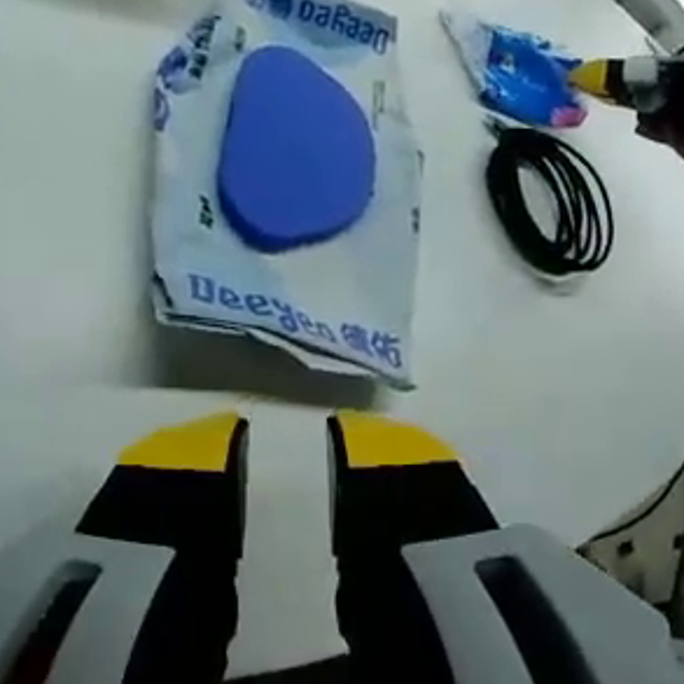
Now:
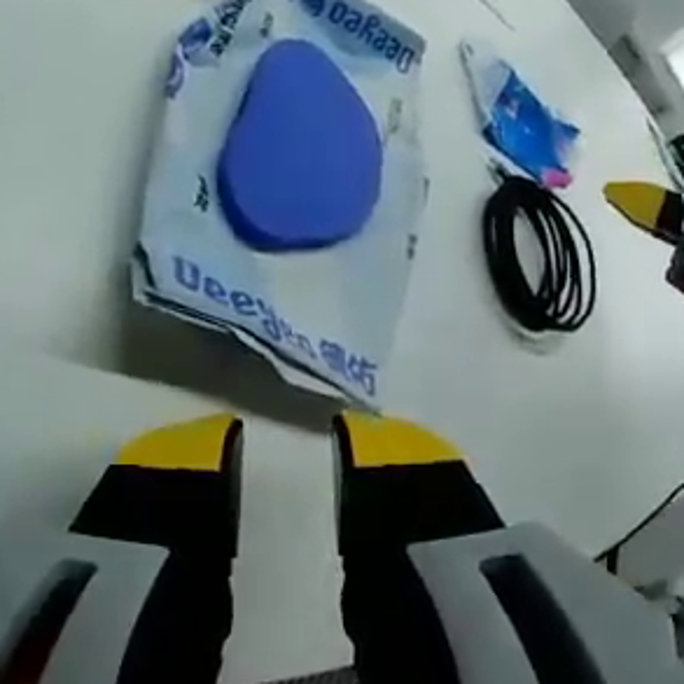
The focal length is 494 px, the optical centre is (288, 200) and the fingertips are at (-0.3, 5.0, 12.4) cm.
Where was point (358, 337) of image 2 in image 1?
[376, 315]
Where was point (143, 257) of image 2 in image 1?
[159, 282]
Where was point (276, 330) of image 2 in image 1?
[294, 323]
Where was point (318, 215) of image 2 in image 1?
[319, 209]
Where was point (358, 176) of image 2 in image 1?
[352, 163]
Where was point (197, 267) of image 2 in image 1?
[210, 280]
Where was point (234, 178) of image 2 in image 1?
[233, 191]
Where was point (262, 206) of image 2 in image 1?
[263, 211]
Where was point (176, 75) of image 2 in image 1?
[161, 108]
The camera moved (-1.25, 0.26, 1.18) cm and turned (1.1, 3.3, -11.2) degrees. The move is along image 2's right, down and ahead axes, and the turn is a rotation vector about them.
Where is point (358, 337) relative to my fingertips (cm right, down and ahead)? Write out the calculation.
In image 1: (376, 315)
Lens distortion: small
Without the rotation = (376, 315) rotated by (-1.1, -3.3, 11.2) degrees = (323, 336)
Disparity in x = 323 - 358 = -35 px
Pixels from centre = 323 - 288 = 35 px
Depth = (focal length * move right - pixels from centre * move ahead) / disparity = (494 * (-1.25) - 35 * 1.18) / (-35) = (-617.5 - 41.3) / (-35) = -658.8 / (-35) = 18.8 cm
Right of the camera ~ 2.8 cm
Down from the camera ~ 5.4 cm
Offset = (right, down, depth) - fingertips = (2.8, 5.4, 18.8) - (-0.3, 5.0, 12.4) = (3.1, 0.4, 6.4) cm
Between the fingers? no
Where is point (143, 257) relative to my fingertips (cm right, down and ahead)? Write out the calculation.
In image 1: (159, 282)
Lens distortion: small
Without the rotation = (159, 282) rotated by (-1.1, -3.3, 11.2) degrees = (113, 263)
Disparity in x = 113 - 143 = -30 px
Pixels from centre = 113 - 288 = -175 px
Depth = (focal length * move right - pixels from centre * move ahead) / disparity = (494 * (-1.25) - (-175) * 1.18) / (-30) = (-617.5 - (-206.5)) / (-30) = -411 / (-30) = 13.7 cm
Right of the camera = (x - centre x) * depth / focal length = (143 - 288) * 13.7 / 494 = -4.0 cm
Down from the camera = (y - centre y) * depth / focal length = (257 - 200) * 13.7 / 494 = 1.6 cm
Offset = (right, down, depth) - fingertips = (-4.0, 1.6, 13.7) - (-0.3, 5.0, 12.4) = (-3.7, -3.4, 1.3) cm
Between the fingers? no
